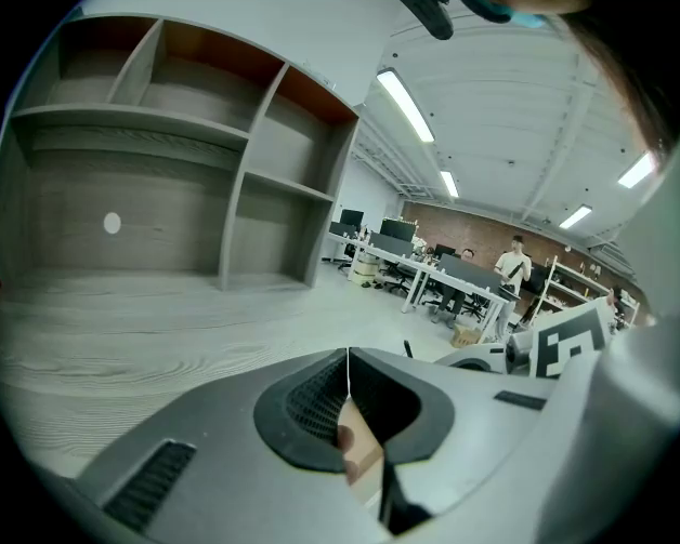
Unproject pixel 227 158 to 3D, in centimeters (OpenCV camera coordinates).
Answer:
(-28.4, -28.6, 31.6)

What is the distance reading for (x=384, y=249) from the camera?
2583 millimetres

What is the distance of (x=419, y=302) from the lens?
9.976 feet

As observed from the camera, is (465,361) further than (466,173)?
No

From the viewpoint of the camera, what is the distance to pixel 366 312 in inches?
81.93

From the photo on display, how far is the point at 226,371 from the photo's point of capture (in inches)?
6.57

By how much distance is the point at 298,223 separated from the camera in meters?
0.531

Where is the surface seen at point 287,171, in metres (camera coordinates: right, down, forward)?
(-0.160, -0.305, 0.437)

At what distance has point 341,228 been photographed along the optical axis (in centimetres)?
328.7

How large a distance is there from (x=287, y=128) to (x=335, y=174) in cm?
20.6

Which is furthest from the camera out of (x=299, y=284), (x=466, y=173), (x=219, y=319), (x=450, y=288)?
(x=466, y=173)

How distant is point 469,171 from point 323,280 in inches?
144.40

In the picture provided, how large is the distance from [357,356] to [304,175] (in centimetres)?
54.3

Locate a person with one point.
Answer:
(518, 263)

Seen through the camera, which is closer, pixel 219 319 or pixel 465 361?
pixel 465 361

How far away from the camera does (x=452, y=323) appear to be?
88.39 inches

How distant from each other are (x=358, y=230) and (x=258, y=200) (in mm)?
2888

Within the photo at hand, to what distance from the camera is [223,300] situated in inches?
12.06
